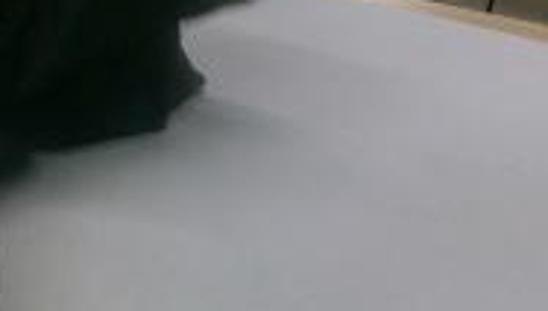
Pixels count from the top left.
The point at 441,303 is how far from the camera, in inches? ~8.5in
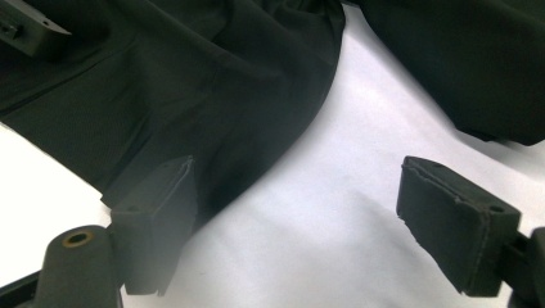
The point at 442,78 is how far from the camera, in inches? ~5.7in
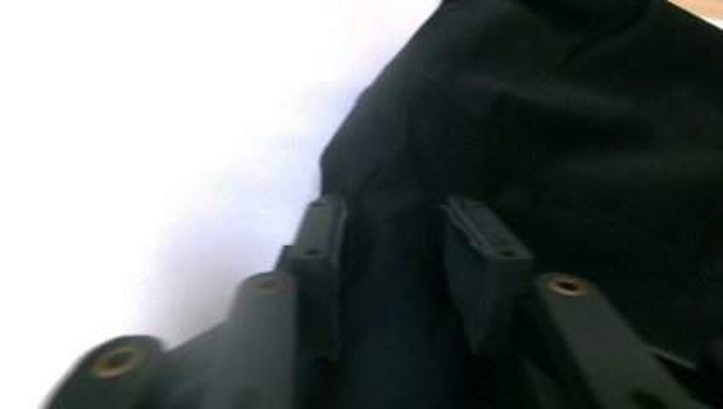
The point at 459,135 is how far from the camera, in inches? ~5.3in
